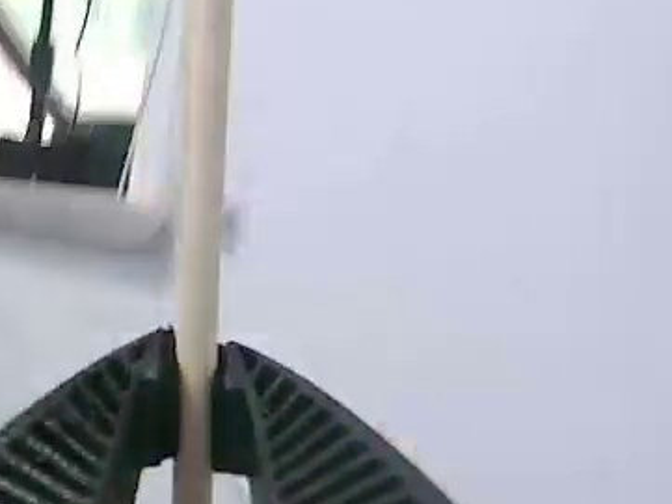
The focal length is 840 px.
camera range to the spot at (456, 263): 49.8cm
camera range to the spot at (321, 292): 54.8cm
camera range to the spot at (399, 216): 51.8cm
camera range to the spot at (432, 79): 51.0cm
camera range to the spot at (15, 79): 101.1cm
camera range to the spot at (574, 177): 46.4cm
